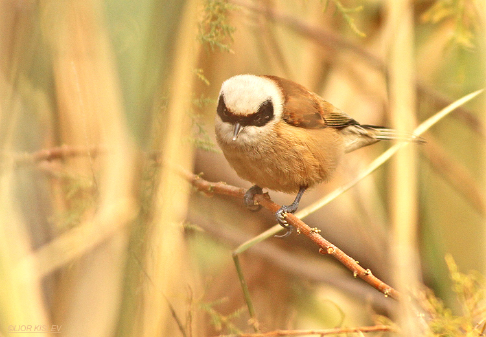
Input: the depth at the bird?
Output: About 9.2in.
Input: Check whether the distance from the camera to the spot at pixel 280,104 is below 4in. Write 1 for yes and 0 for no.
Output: 0
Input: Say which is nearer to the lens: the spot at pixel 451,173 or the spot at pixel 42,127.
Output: The spot at pixel 42,127.
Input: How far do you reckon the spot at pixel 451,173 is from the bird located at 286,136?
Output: About 3.0in.
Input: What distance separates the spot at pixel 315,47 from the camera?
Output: About 10.2in.
